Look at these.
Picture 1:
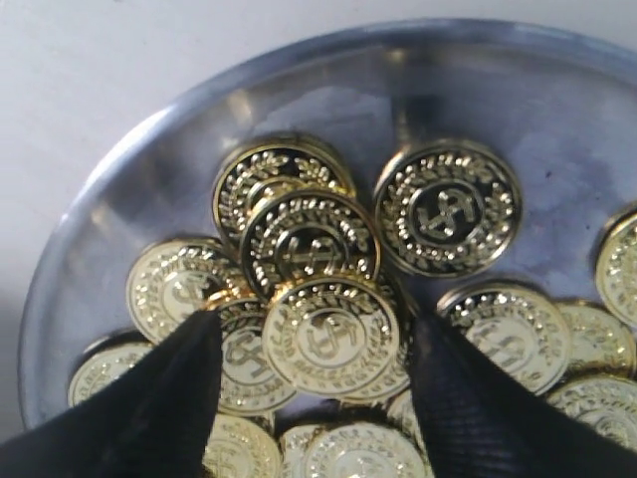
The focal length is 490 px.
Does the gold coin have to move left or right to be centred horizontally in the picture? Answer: left
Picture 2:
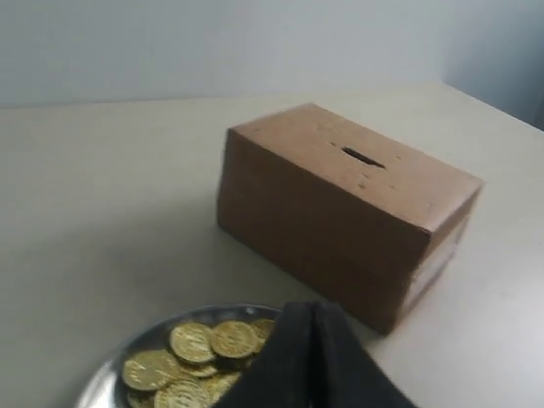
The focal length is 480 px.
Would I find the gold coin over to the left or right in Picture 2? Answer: left
